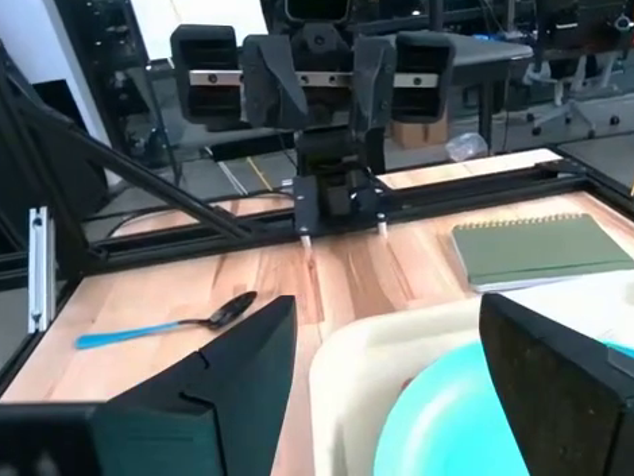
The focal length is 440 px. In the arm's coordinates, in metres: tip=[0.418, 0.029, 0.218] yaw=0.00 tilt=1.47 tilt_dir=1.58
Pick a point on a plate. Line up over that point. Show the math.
Plate: at (479, 418)
Where the gripper would land: below the picture
Error right in the picture: about 0.059 m
Error up in the picture: about 0.138 m
Picture right, in the arm's axes = (cos(yaw), sin(yaw)) = (cos(0.00), sin(0.00)) = (1.000, 0.000)
Picture up, in the arm's axes = (-sin(yaw), cos(yaw)) = (0.000, 1.000)
Move = error right * picture right + error up * picture up = 0.059 * (1.000, 0.000) + 0.138 * (0.000, 1.000) = (0.059, 0.138) m
New position = tip + move = (0.418, 0.029) + (0.059, 0.138) = (0.477, 0.167) m
Length of the move = sqrt(0.059^2 + 0.138^2) = 0.150 m
Lined up before the move (within 0.02 m)? 0.150 >= 0.02, so no
